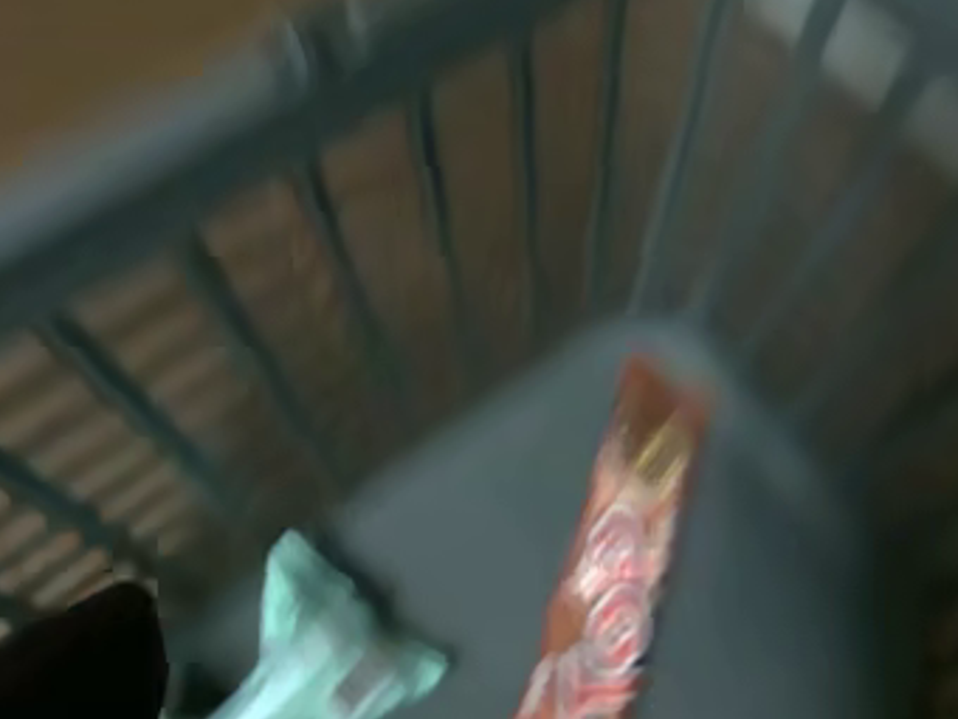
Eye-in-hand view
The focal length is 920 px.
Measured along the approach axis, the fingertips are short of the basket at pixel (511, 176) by 22.9 centimetres.
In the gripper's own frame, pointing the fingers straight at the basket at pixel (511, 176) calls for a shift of 1.9 centimetres left and 2.3 centimetres down.
